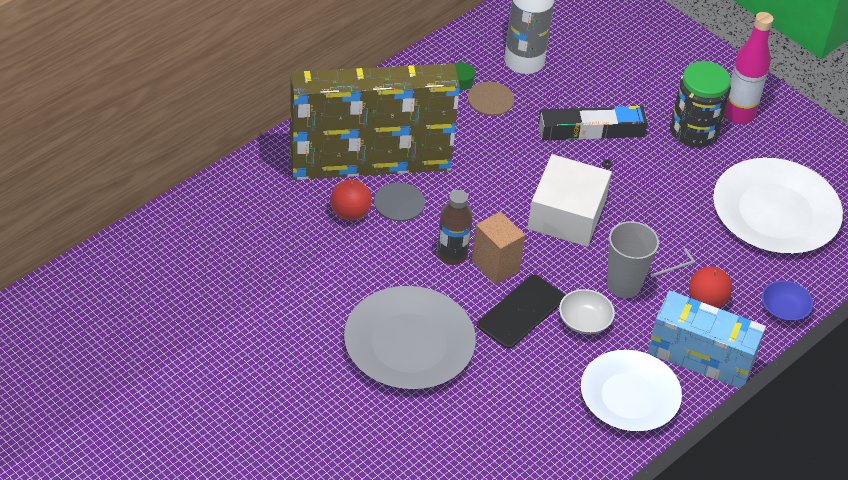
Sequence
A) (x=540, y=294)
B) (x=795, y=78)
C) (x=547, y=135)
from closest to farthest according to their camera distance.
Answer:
1. (x=540, y=294)
2. (x=547, y=135)
3. (x=795, y=78)

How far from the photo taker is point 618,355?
296.3cm

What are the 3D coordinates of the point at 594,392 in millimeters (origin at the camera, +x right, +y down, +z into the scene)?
(270, 241, 2919)

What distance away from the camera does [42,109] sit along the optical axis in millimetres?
2801

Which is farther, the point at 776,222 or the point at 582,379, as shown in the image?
the point at 776,222

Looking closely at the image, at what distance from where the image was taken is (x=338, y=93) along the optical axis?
305.6 centimetres

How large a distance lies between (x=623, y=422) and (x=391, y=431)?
0.363 metres

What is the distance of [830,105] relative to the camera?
467.0cm

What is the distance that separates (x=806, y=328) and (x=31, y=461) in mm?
1266

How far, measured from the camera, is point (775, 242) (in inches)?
124.33

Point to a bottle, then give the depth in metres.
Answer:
[750,73], 3.267 metres

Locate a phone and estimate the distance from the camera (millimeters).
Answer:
[520, 311], 3023 millimeters

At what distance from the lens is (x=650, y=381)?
2.948 metres

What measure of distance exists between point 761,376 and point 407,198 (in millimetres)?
911

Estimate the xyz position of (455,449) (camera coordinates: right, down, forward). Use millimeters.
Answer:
(49, 323, 2842)

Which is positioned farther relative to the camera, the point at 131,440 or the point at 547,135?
the point at 547,135

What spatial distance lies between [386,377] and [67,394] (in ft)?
1.630

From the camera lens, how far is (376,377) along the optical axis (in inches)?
114.18

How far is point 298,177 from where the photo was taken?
319.4 centimetres
